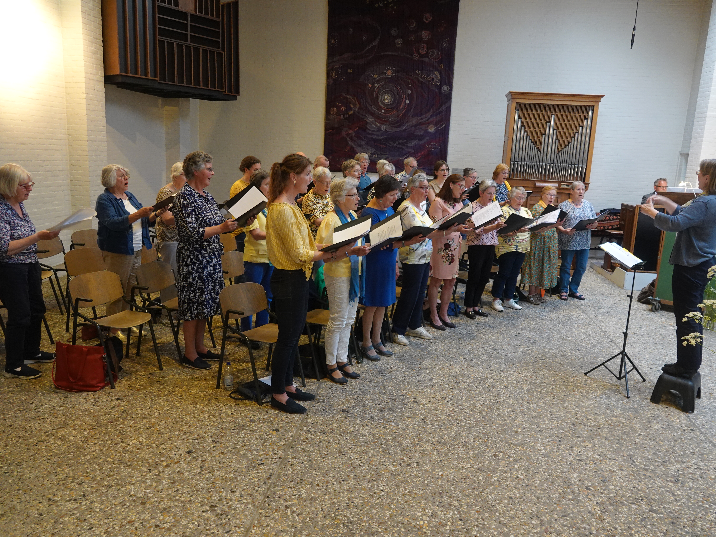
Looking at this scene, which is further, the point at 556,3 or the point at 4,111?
the point at 556,3

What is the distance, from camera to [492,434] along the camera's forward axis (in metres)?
3.53

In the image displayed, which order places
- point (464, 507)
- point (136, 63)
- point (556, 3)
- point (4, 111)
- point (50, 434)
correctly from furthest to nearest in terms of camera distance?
point (556, 3) > point (136, 63) > point (4, 111) > point (50, 434) > point (464, 507)

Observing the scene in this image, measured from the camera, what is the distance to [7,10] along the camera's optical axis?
20.8 feet

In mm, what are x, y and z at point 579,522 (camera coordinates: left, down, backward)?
(-1120, 1284, -2703)

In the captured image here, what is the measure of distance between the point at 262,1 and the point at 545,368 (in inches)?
355

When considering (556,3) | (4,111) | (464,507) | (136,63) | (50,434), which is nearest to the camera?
(464,507)

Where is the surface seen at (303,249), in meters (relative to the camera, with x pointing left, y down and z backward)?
(0.33, -0.11, -3.29)

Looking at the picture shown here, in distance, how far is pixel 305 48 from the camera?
10489 millimetres

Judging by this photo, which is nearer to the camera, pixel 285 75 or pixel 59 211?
pixel 59 211

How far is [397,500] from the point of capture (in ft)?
9.22

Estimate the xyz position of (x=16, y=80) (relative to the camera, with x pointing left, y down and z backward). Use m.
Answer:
(4.10, -2.25, -6.54)

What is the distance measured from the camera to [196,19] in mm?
8429

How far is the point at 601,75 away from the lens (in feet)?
33.0

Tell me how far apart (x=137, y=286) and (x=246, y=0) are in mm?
8036

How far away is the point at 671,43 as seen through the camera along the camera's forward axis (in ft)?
32.3

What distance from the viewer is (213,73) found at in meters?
8.91

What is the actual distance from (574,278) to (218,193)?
286 inches

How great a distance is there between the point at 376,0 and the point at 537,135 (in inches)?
156

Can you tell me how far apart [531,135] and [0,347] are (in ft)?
27.6

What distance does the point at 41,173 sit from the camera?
704cm

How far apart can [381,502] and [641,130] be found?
986 centimetres

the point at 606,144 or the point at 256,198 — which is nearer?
the point at 256,198
